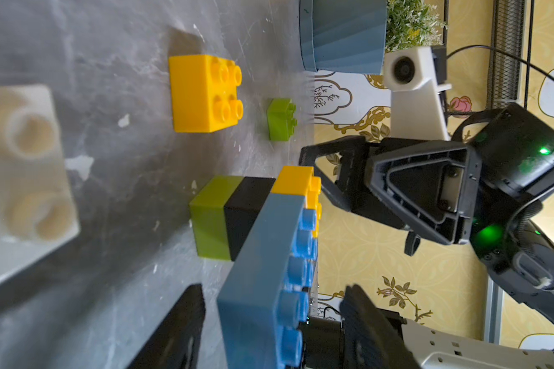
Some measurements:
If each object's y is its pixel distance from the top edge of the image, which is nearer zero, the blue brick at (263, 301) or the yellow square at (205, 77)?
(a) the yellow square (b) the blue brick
a
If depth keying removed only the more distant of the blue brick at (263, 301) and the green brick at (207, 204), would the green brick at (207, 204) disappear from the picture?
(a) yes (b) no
a
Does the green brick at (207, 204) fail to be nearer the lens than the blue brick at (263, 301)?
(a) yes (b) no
a
